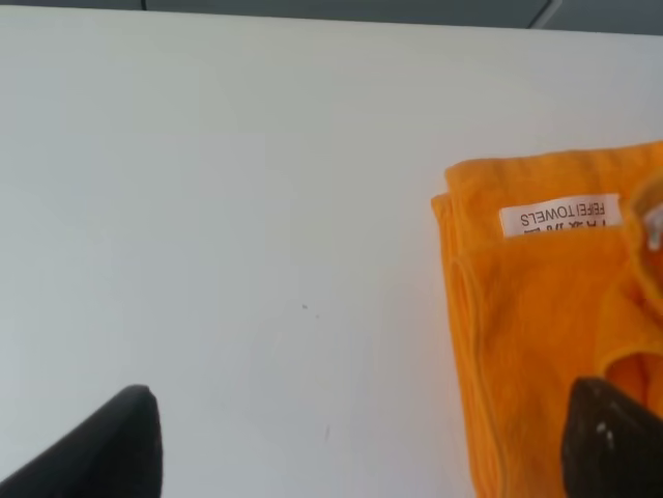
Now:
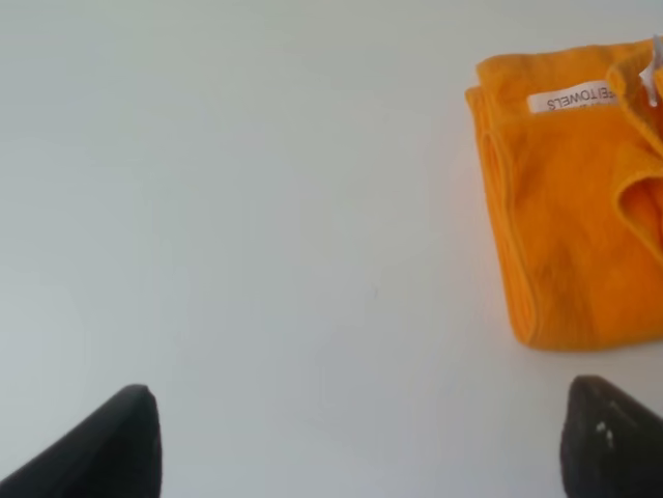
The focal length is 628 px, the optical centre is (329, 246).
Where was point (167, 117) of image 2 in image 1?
[76, 217]
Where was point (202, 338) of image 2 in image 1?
out of view
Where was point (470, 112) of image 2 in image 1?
[435, 219]
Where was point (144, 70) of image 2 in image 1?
[49, 155]
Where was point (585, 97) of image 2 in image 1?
[562, 214]
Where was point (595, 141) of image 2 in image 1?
[573, 272]
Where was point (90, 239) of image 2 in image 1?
out of view
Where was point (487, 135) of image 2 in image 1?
[454, 260]
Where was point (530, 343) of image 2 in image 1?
out of view
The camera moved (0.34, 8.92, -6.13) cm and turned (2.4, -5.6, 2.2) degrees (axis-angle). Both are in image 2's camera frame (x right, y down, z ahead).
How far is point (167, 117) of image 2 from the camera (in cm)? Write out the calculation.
In image 1: (76, 217)
Lens distortion: small
With the camera's turn undone = (76, 217) rotated by (-2.4, 5.6, -2.2) degrees = (145, 252)
Disparity in y = 252 − 117 = 135 px
Pixels from centre = 252 − 246 = 6 px
Depth = (focal length × move down − pixels from centre × move ahead) ÷ disparity = (628 × 8.92 − 6 × (-6.13)) ÷ 135 = (5601.76 − (-36.78)) ÷ 135 = 5638.54 ÷ 135 = 41.8 cm
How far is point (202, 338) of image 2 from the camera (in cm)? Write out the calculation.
In image 1: out of view, so can't triangulate
Depth ≈ 38.6 cm
